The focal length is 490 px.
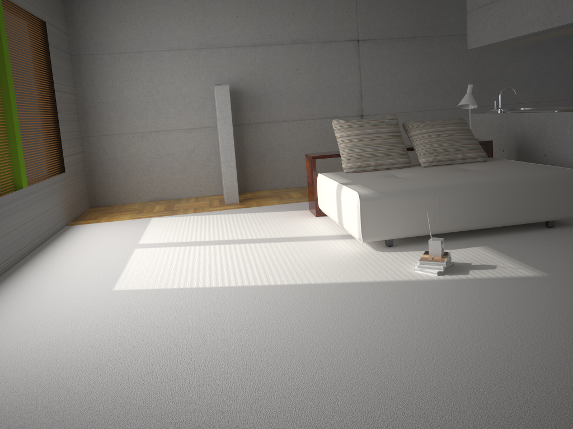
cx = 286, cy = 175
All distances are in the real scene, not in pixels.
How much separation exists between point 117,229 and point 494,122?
17.1 feet

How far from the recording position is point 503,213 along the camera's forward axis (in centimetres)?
438

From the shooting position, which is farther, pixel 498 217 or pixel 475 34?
pixel 475 34

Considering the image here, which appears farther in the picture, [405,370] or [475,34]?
[475,34]

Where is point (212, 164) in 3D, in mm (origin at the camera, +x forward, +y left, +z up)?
(7890, 1183, 168)

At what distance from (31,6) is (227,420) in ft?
18.1

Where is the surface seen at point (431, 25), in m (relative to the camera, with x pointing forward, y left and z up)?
(8.20, -2.40, 2.47)

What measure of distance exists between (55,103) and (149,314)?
16.4ft

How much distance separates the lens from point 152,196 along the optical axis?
25.6 ft

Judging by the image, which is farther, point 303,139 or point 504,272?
point 303,139

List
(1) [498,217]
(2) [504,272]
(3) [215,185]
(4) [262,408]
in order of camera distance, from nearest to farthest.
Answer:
1. (4) [262,408]
2. (2) [504,272]
3. (1) [498,217]
4. (3) [215,185]

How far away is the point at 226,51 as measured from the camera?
25.3ft

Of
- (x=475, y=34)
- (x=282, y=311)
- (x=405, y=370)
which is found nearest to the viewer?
(x=405, y=370)

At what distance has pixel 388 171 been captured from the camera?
5360 millimetres

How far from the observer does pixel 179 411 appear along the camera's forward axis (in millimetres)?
2120

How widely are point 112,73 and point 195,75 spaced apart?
4.05ft

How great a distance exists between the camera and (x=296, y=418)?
6.62 feet

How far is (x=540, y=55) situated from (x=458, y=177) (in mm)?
5267

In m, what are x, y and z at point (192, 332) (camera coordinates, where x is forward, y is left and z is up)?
(2.90, 0.55, -0.92)

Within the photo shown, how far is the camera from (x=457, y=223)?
4.32 m

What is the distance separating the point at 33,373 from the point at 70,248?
275 centimetres

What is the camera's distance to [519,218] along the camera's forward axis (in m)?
4.41

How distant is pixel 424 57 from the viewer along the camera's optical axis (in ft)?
27.0
